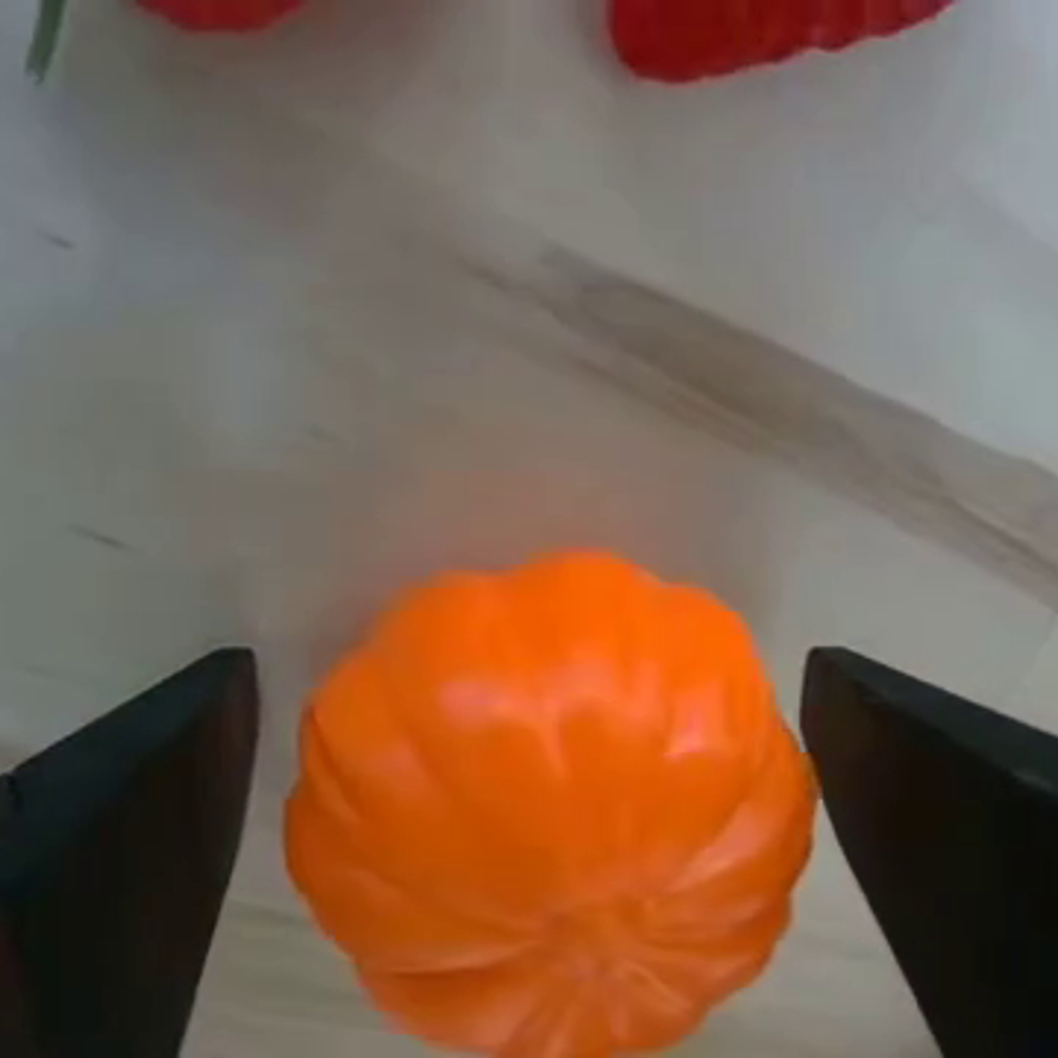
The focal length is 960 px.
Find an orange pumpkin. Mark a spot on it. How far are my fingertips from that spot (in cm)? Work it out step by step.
Where the fingertips would meet: pixel (559, 691), depth ≈ 10.9 cm
Orange pumpkin: pixel (551, 803), depth ≈ 7.8 cm
Ahead = object depth - fingertip depth = 7.8 - 10.9 = -3.1 cm
Right of the fingertips ≈ -0.4 cm
Down from the fingertips ≈ 0.4 cm
Distance = √(ahead² + right² + down²) = √((-3.1)² + (-0.4)² + 0.4²) = 3.2 cm
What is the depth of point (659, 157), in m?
0.096
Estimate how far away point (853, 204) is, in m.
0.101
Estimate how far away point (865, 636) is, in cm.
12.0
